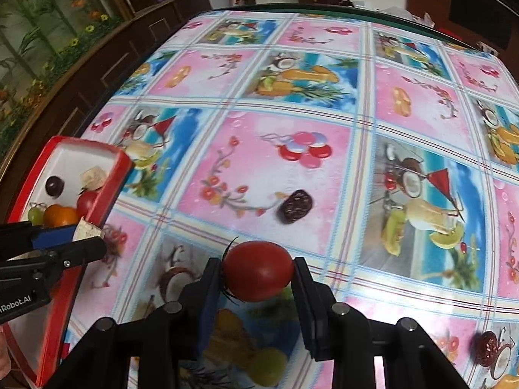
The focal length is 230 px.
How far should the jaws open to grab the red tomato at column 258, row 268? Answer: 3 cm
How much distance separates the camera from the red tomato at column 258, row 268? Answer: 10 cm
